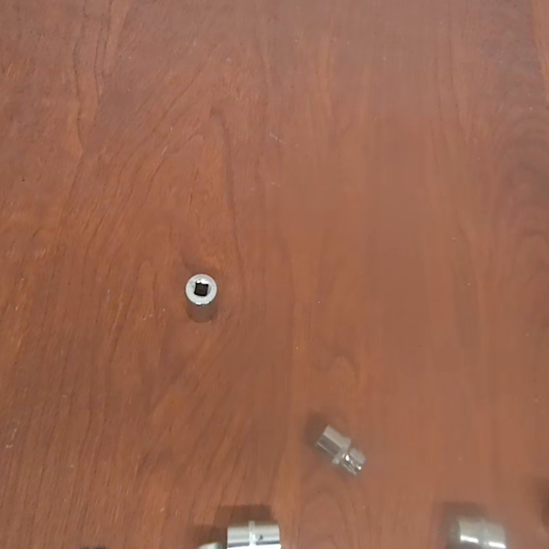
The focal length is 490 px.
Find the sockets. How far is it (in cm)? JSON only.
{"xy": [251, 544], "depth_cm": 22.2}
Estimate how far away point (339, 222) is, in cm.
31.5
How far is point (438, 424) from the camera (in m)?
0.274
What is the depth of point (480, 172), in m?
0.348
